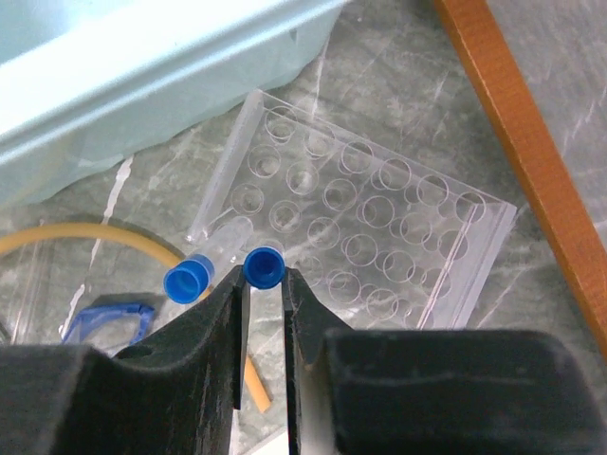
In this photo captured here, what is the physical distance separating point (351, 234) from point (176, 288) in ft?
0.371

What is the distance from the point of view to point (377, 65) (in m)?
0.219

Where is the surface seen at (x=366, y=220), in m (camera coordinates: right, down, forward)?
(0.033, -0.004, 0.221)

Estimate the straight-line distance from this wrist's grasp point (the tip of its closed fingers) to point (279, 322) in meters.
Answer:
0.079

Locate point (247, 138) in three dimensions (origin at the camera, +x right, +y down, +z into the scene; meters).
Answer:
(-0.030, -0.047, 0.215)

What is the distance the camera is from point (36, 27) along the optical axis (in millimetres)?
202

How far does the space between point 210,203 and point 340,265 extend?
7.7 cm

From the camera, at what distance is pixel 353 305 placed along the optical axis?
22.3 cm

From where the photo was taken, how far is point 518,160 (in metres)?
0.205

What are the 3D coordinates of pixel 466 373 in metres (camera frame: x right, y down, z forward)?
(0.013, 0.011, 0.032)

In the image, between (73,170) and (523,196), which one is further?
(523,196)

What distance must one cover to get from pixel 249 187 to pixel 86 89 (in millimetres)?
145

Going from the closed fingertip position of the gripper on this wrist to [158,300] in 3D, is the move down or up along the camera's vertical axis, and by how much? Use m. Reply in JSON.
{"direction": "down", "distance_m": 0.021}

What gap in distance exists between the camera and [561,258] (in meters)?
0.210

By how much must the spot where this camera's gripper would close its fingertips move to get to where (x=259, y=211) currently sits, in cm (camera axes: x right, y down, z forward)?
(-1.0, -2.6, 6.8)

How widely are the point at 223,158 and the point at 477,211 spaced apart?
13.9 centimetres

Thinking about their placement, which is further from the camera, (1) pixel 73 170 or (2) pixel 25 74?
(1) pixel 73 170

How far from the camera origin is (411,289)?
225 millimetres

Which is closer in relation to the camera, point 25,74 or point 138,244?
point 25,74

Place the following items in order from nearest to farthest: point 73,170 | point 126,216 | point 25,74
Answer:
point 25,74 → point 73,170 → point 126,216

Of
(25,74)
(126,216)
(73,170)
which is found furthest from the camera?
(126,216)

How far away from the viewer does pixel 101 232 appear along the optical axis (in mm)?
204

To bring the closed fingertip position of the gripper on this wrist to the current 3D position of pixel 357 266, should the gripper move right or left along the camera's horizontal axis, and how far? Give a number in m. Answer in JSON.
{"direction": "right", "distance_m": 0.042}

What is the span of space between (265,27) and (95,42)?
0.031 metres

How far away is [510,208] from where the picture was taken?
0.746 feet

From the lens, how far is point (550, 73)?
0.738ft

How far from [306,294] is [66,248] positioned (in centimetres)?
16.0
